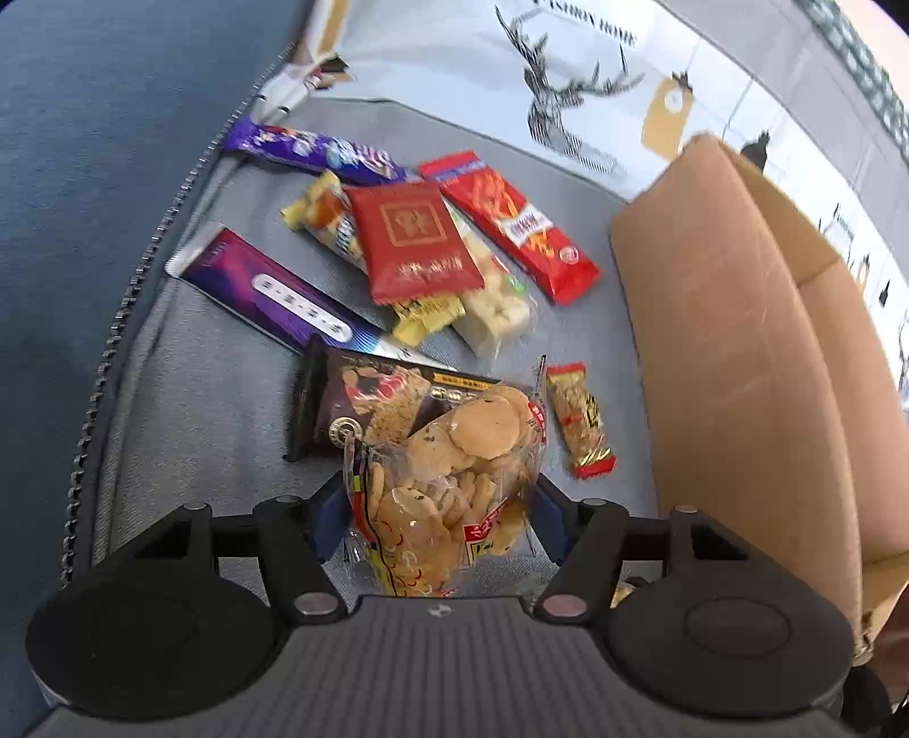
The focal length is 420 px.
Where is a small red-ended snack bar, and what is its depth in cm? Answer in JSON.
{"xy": [580, 420], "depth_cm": 22.7}
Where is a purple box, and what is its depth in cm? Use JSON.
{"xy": [267, 290], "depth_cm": 18.9}
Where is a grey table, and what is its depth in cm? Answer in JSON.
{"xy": [188, 386], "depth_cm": 16.6}
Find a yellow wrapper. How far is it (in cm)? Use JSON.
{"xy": [336, 227], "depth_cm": 20.6}
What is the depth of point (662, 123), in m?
0.407
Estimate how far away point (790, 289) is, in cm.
17.5
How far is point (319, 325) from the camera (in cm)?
19.4
